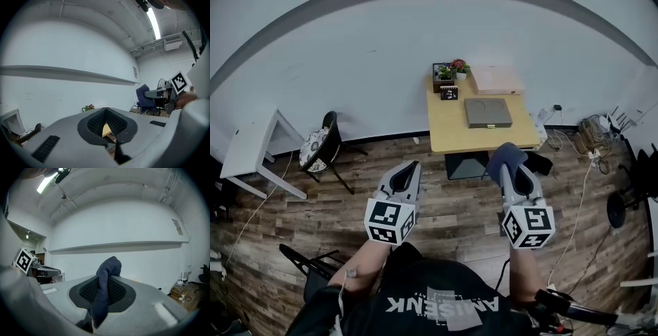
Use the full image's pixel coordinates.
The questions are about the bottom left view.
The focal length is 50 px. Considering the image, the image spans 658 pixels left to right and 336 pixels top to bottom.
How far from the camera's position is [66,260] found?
127.1cm

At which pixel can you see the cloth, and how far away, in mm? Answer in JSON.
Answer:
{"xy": [105, 282], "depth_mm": 91}

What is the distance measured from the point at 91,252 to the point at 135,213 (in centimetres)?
140.4

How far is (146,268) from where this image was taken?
2.604ft

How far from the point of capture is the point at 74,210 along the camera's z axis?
1.399 metres

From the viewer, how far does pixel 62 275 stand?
3.834 ft

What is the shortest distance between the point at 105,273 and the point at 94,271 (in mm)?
1034

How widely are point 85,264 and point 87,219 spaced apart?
1.139 metres

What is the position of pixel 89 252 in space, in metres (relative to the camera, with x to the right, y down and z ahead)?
(-0.338, 0.022, 1.125)

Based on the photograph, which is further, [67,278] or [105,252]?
[67,278]

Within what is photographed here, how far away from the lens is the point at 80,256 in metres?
1.162

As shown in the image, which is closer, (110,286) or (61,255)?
(110,286)

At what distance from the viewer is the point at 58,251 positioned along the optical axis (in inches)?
56.26

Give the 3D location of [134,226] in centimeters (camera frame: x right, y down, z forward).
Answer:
(59.8, -49.7, 83.3)

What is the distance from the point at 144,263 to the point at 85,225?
159.3cm

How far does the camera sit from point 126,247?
95.8cm

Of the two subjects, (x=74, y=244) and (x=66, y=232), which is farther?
(x=66, y=232)

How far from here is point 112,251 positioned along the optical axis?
3.323ft
